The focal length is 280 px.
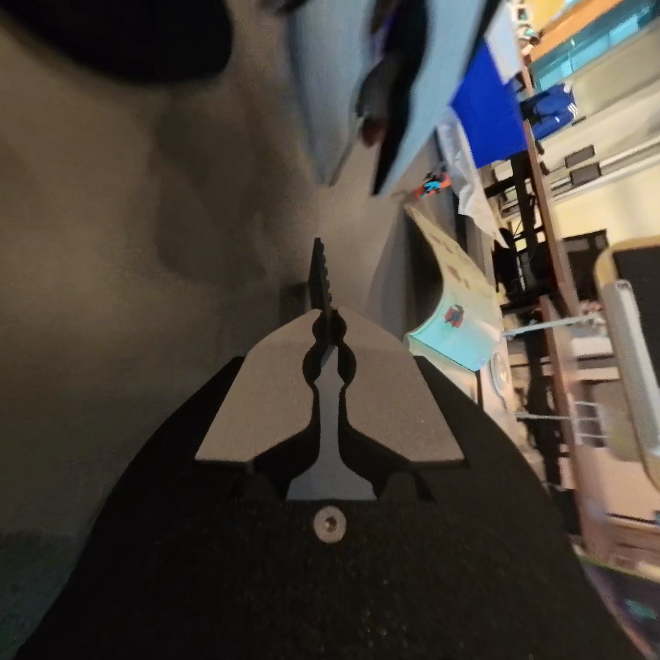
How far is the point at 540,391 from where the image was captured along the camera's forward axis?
1.507 m

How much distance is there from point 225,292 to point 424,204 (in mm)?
337

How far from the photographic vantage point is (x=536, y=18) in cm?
223.2

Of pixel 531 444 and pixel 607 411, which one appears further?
pixel 531 444

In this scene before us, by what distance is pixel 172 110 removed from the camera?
0.506 ft

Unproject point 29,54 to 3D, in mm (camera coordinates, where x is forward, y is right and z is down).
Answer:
(115, -124, -114)

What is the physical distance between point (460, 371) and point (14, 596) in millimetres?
379

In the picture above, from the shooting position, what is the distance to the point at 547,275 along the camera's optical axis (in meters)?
1.588

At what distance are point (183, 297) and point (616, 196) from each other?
5.772 m

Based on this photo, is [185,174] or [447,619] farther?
[185,174]

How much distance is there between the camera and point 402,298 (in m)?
0.295

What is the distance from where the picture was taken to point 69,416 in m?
0.102

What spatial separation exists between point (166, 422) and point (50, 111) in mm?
144

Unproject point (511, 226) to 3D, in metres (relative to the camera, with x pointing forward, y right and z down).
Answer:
(4.608, 3.023, -1.731)

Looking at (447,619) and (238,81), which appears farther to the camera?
(238,81)

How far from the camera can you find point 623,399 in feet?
4.079

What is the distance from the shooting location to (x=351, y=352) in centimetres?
9.7

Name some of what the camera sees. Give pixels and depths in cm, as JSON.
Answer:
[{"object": "thin dark studded Lego plate", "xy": [319, 278], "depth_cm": 15.4}]
